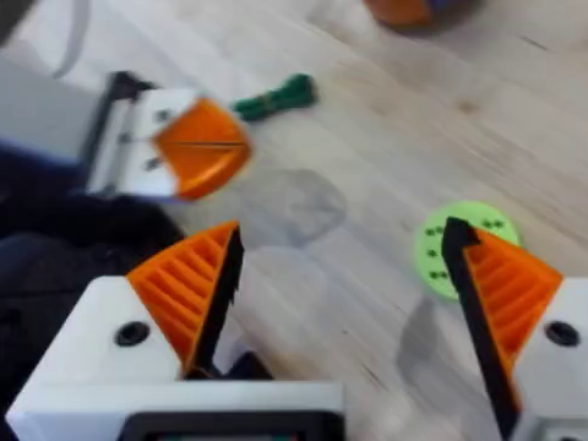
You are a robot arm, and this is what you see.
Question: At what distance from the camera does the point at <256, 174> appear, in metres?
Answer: about 0.520 metres

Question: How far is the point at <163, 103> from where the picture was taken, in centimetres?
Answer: about 34.9 centimetres

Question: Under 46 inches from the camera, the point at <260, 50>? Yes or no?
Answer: yes

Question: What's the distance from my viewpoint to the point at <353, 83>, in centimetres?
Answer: about 48.7 centimetres

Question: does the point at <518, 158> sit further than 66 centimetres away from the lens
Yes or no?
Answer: no

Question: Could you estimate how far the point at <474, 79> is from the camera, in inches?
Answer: about 16.6 inches

